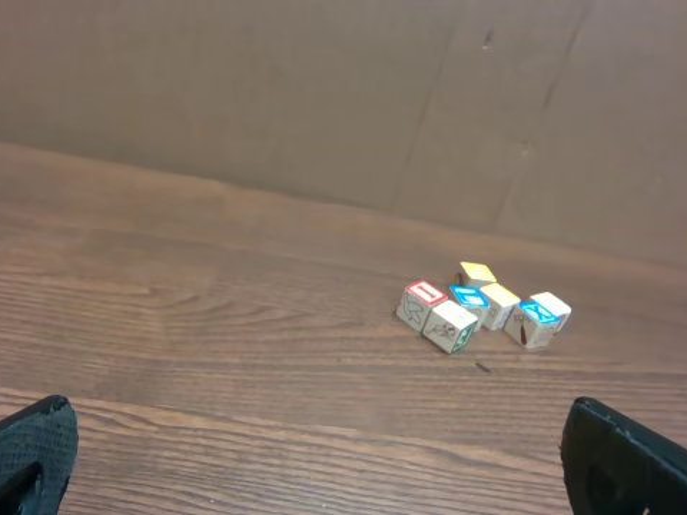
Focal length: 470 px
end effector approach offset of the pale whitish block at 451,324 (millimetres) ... 252
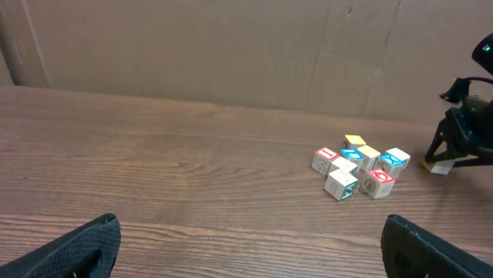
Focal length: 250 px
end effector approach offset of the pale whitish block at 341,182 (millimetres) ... 217
